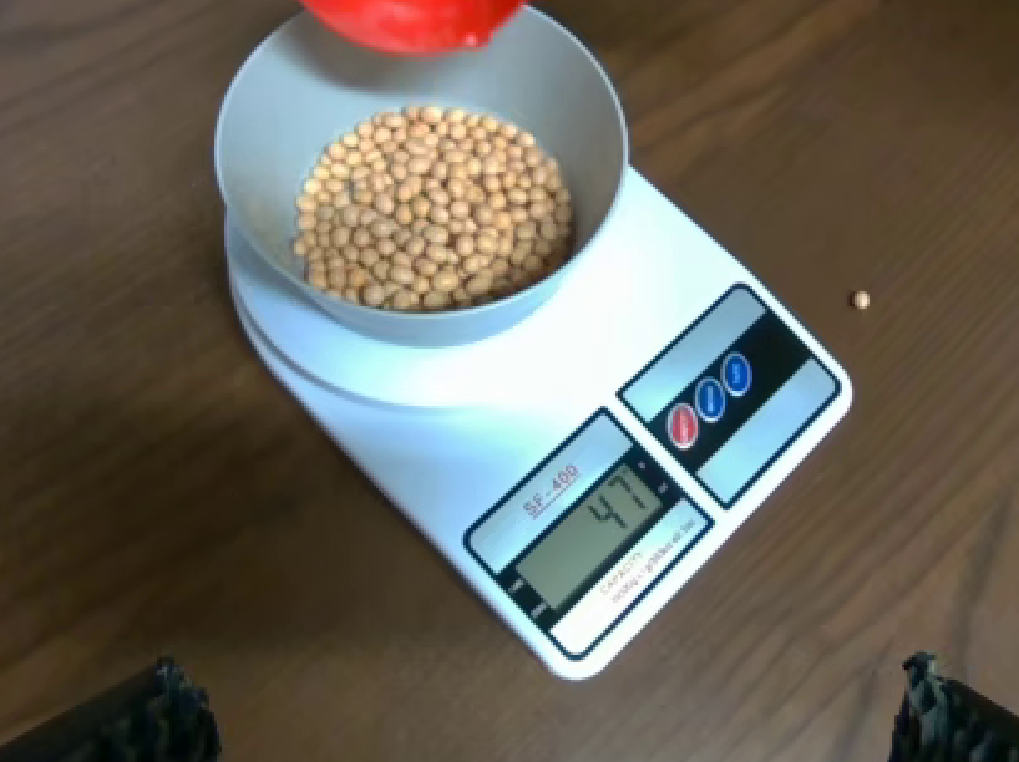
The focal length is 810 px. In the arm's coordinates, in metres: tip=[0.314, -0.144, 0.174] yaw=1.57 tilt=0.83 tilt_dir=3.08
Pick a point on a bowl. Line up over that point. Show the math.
Bowl: pixel (312, 85)
Going straight down, the gripper lands at: (517, 739)
Gap right in the image ≈ -0.074 m
Gap up in the image ≈ 0.198 m
Image right, in the arm's axes = (cos(yaw), sin(yaw)) = (cos(1.57), sin(1.57)) = (0.001, 1.000)
Image up, in the arm's axes = (-sin(yaw), cos(yaw)) = (-1.000, 0.001)
Move = gap right × image right + gap up × image up = -0.074 × (0.001, 1.000) + 0.198 × (-1.000, 0.001) = (-0.198, -0.074) m
Target = tip + move = (0.314, -0.144) + (-0.198, -0.074) = (0.116, -0.218) m
Distance to move = √((-0.198)² + (-0.074)²) = 0.211 m
Lined up to begin with (within 0.02 m)? 0.211 ≥ 0.02, so no
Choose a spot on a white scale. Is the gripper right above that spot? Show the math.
White scale: pixel (579, 444)
Going straight down, the gripper lands at: (517, 739)
Gap right in the image ≈ 0.017 m
Gap up in the image ≈ 0.095 m
Image right, in the arm's axes = (cos(yaw), sin(yaw)) = (cos(1.57), sin(1.57)) = (0.001, 1.000)
Image up, in the arm's axes = (-sin(yaw), cos(yaw)) = (-1.000, 0.001)
Move = gap right × image right + gap up × image up = 0.017 × (0.001, 1.000) + 0.095 × (-1.000, 0.001) = (-0.095, 0.017) m
Target = tip + move = (0.314, -0.144) + (-0.095, 0.017) = (0.219, -0.127) m
Distance to move = √((-0.095)² + 0.017²) = 0.097 m
Lined up (within 0.02 m)? 0.097 ≥ 0.02, so no
